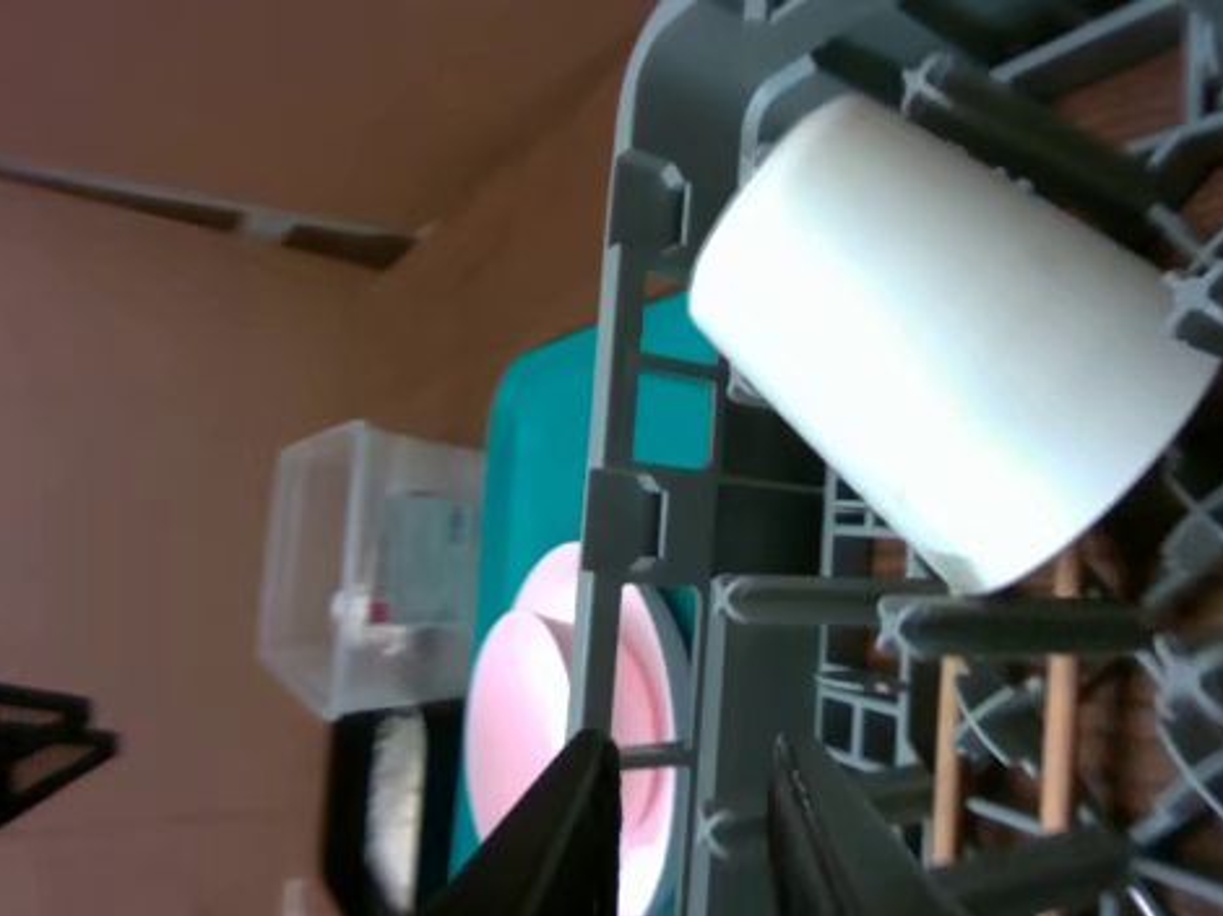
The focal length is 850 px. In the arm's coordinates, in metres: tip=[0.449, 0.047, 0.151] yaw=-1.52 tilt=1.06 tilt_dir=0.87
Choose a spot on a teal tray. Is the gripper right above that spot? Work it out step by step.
Teal tray: pixel (545, 399)
Going straight down, the gripper lands at: (1207, 717)
Gap right in the picture: about -0.375 m
Gap up in the picture: about 0.164 m
Picture right, in the arm's axes = (cos(yaw), sin(yaw)) = (cos(-1.52), sin(-1.52)) = (0.051, -0.999)
Picture up, in the arm's axes = (-sin(yaw), cos(yaw)) = (0.999, 0.051)
Move = gap right * picture right + gap up * picture up = -0.375 * (0.051, -0.999) + 0.164 * (0.999, 0.051) = (0.145, 0.383) m
Target = tip + move = (0.449, 0.047) + (0.145, 0.383) = (0.594, 0.430) m
Length of the move = sqrt(0.145^2 + 0.383^2) = 0.410 m
Lined up (within 0.02 m)? 0.410 >= 0.02, so no
